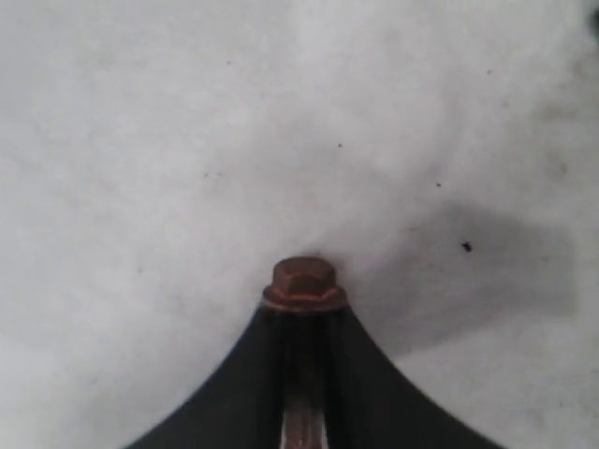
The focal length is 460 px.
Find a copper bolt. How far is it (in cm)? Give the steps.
Pixel: (304, 283)
Edges: (270, 284), (339, 284)
Span in the image = 339 − 270 = 69 px
Physical span ≈ 1.8 cm
Distance = focal length × physical span ÷ span in the image = 460 × 1.8 ÷ 69 = 12.0 cm
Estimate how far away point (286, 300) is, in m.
0.111
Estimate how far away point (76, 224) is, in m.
0.125
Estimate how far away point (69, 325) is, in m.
0.127
